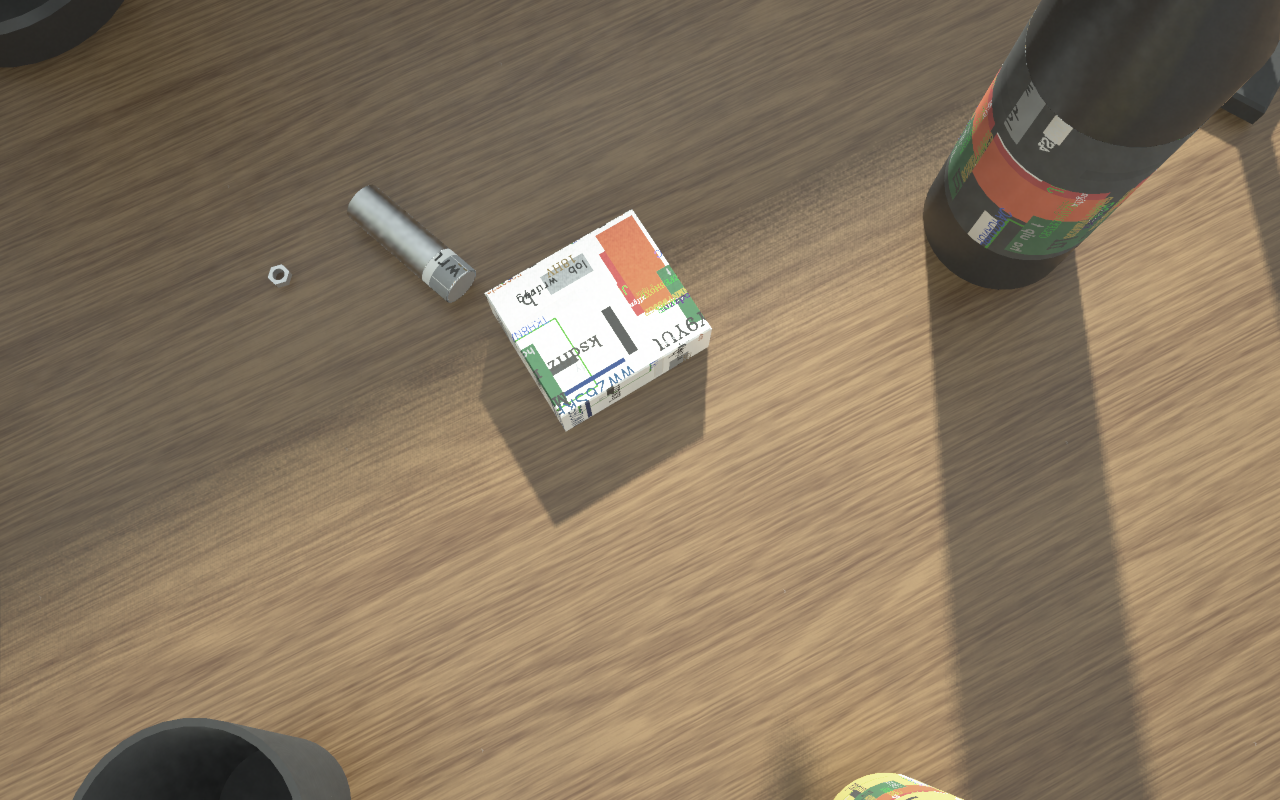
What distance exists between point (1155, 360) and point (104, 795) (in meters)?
0.501

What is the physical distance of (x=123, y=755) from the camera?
0.380 m

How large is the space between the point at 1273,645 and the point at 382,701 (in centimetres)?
41.4

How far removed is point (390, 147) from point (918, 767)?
40.2 cm

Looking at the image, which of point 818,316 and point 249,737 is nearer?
point 249,737

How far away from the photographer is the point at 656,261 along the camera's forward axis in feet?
1.650

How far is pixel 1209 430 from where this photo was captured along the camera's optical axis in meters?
0.512

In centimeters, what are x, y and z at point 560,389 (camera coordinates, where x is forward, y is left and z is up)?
(48.8, 3.7, 0.5)

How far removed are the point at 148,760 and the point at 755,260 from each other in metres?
0.350

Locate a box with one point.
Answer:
(599, 319)

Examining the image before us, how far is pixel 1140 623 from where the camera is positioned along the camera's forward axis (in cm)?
48.9

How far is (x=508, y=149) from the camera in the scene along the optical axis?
551 mm

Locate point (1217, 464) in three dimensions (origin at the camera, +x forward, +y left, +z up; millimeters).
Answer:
(508, -280, -31)

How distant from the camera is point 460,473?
0.508 meters

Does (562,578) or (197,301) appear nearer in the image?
(562,578)

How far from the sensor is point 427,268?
51.4 cm

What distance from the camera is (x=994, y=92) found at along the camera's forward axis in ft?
1.414

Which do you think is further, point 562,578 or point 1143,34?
point 562,578
